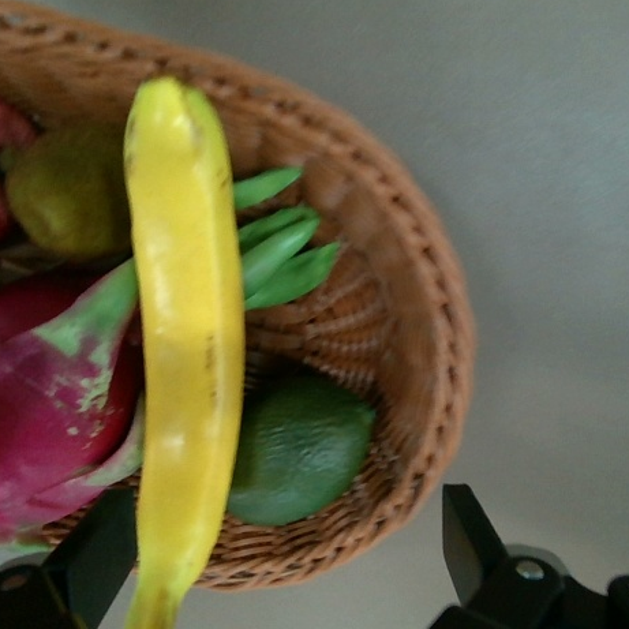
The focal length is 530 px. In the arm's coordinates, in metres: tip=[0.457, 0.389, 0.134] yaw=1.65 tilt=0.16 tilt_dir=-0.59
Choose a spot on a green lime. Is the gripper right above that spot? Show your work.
Green lime: at (307, 427)
Going straight down, the gripper lands at: (316, 389)
Gap right in the image ~ -0.003 m
Gap up in the image ~ -0.013 m
Image right, in the arm's axes = (cos(yaw), sin(yaw)) = (cos(1.65), sin(1.65)) = (-0.079, 0.997)
Image up, in the arm's axes = (-sin(yaw), cos(yaw)) = (-0.997, -0.079)
Move = gap right * image right + gap up * image up = -0.003 * (-0.079, 0.997) + (-0.013) * (-0.997, -0.079) = (0.013, -0.002) m
New position = tip + move = (0.457, 0.389) + (0.013, -0.002) = (0.470, 0.387) m
Length of the move = sqrt(0.013**2 + (-0.002)**2) = 0.013 m
Lined up (within 0.02 m)? 0.013 < 0.02, so yes
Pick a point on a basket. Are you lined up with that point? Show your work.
Basket: at (385, 328)
Going straight down, the gripper lands at: (316, 389)
Gap right in the image ~ 0.033 m
Gap up in the image ~ 0.018 m
Image right, in the arm's axes = (cos(yaw), sin(yaw)) = (cos(1.65), sin(1.65)) = (-0.079, 0.997)
Image up, in the arm's axes = (-sin(yaw), cos(yaw)) = (-0.997, -0.079)
Move = gap right * image right + gap up * image up = 0.033 * (-0.079, 0.997) + 0.018 * (-0.997, -0.079) = (-0.021, 0.031) m
New position = tip + move = (0.457, 0.389) + (-0.021, 0.031) = (0.436, 0.420) m
Length of the move = sqrt((-0.021)**2 + 0.031**2) = 0.037 m
Lined up (within 0.02 m)? 0.037 >= 0.02, so no
